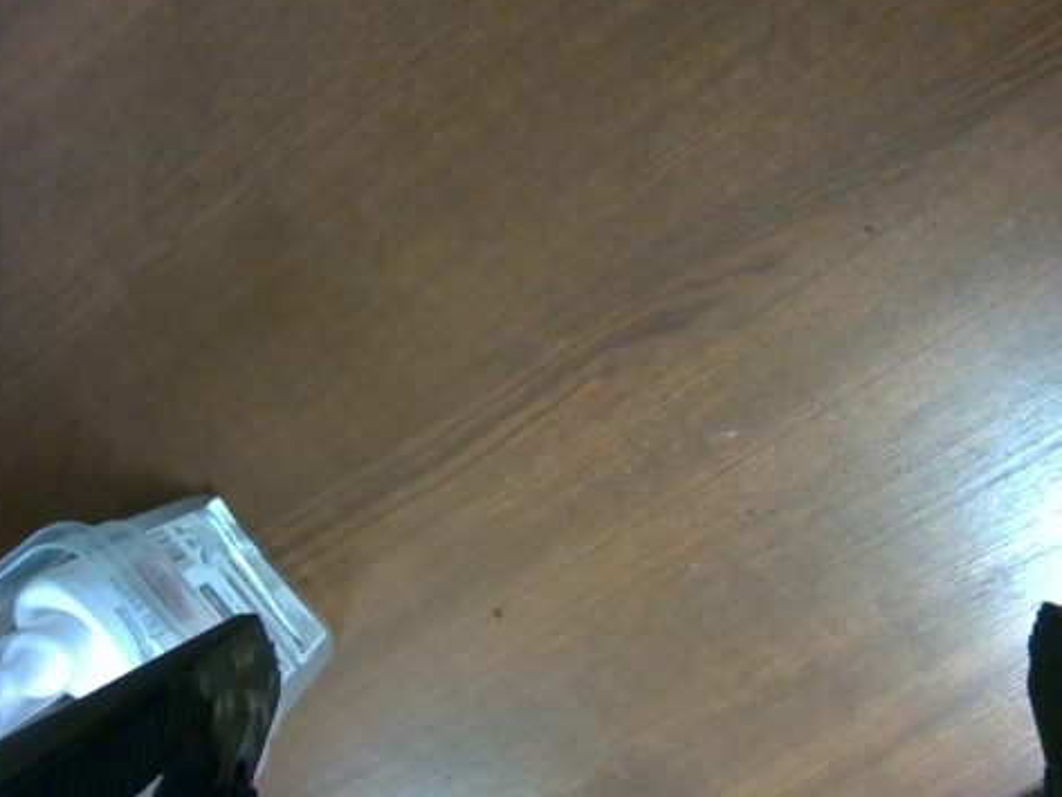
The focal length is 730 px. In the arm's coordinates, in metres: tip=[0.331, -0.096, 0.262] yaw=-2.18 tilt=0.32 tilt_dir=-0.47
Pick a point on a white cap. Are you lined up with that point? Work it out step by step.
White cap: pixel (10, 681)
Spot straight below the gripper: (653, 397)
Offset right in the picture ~ -0.241 m
Offset up in the picture ~ -0.096 m
Picture right, in the arm's axes = (cos(yaw), sin(yaw)) = (cos(-2.18), sin(-2.18)) = (-0.572, -0.820)
Picture up, in the arm's axes = (-sin(yaw), cos(yaw)) = (0.820, -0.572)
Move = offset right * picture right + offset up * picture up = -0.241 * (-0.572, -0.820) + (-0.096) * (0.820, -0.572) = (0.059, 0.253) m
New position = tip + move = (0.331, -0.096) + (0.059, 0.253) = (0.390, 0.157) m
Distance to move = sqrt(0.059**2 + 0.253**2) = 0.260 m
Lined up (within 0.02 m)? 0.260 >= 0.02, so no
